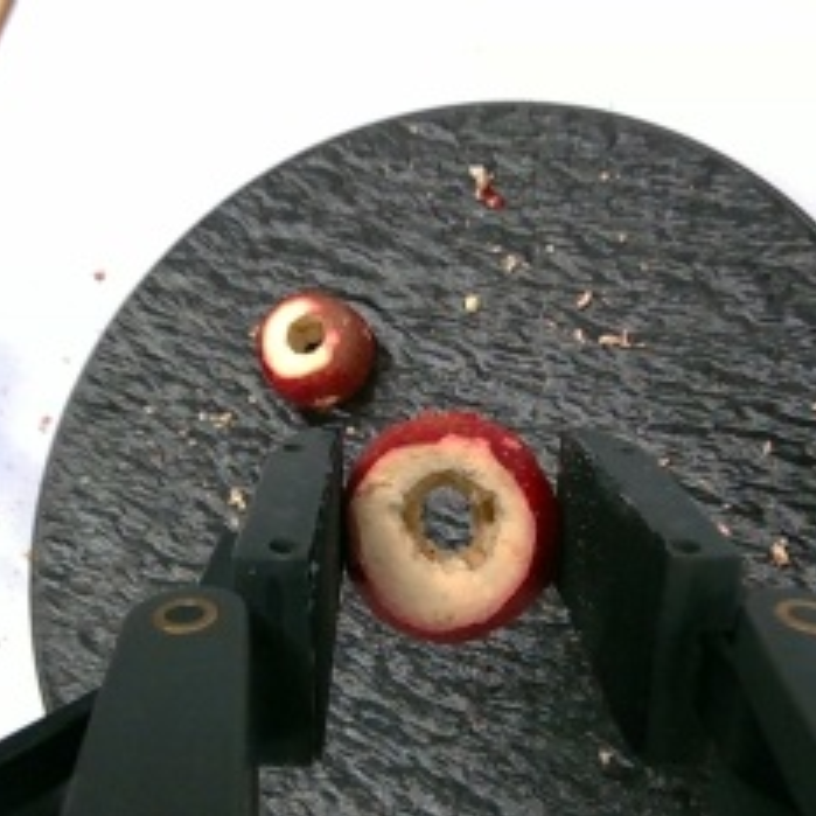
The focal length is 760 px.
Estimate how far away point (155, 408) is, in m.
0.213
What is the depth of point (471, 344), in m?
0.193
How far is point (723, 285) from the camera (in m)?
0.169
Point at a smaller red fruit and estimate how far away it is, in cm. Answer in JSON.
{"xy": [313, 341], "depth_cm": 20.2}
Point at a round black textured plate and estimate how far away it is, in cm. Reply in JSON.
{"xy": [681, 323], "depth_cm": 17.2}
